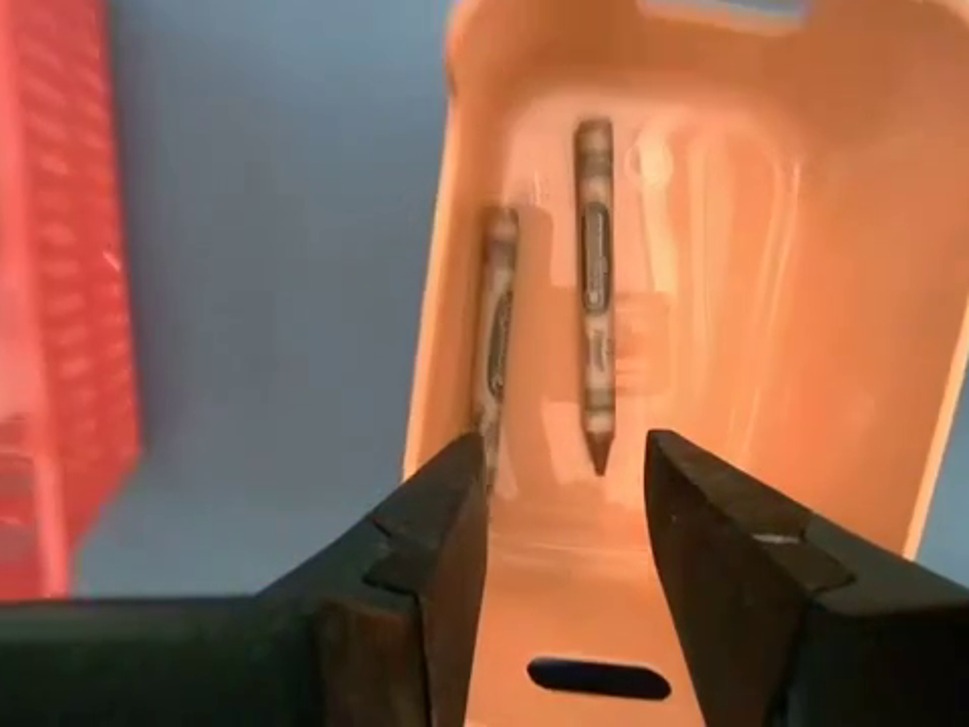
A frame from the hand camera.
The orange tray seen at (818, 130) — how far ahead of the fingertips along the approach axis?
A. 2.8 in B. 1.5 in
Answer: A
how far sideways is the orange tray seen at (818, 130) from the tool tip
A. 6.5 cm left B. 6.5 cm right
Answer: B
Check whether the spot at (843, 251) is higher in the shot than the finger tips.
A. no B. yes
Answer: B
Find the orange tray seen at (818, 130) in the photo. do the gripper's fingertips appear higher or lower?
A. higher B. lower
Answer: B
